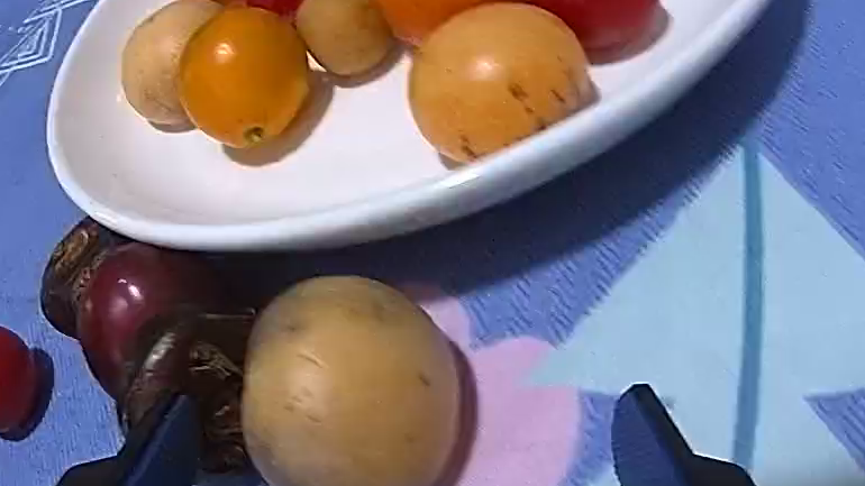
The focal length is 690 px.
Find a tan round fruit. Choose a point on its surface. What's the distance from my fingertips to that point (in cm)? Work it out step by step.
Where the fingertips would meet: at (414, 409), depth ≈ 12.9 cm
Tan round fruit: at (349, 395), depth ≈ 10.8 cm
Ahead = object depth - fingertip depth = 10.8 - 12.9 = -2.1 cm
Right of the fingertips ≈ -1.0 cm
Down from the fingertips ≈ -0.8 cm
Distance = sqrt(ahead^2 + right^2 + down^2) = sqrt((-2.1)^2 + (-1.0)^2 + (-0.8)^2) = 2.5 cm
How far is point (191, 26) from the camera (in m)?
0.206
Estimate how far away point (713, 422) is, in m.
0.115
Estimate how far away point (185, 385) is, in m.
0.124
